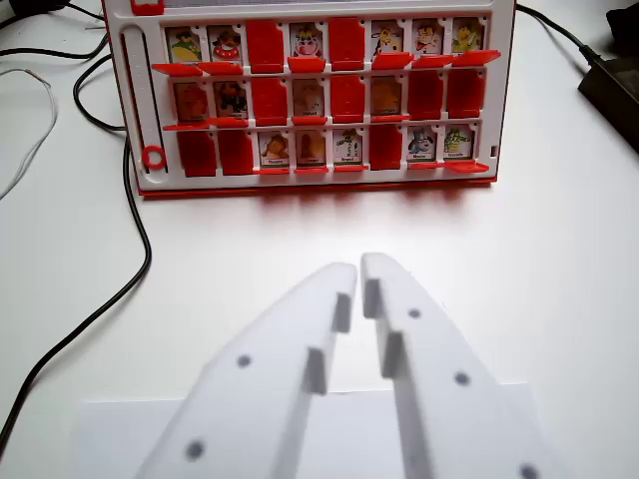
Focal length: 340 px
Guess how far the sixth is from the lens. About 29.1 centimeters
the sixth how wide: About 2.6 centimeters
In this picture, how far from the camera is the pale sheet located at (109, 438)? About 21.2 centimeters
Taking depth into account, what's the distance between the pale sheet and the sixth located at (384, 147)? About 28.2 centimeters
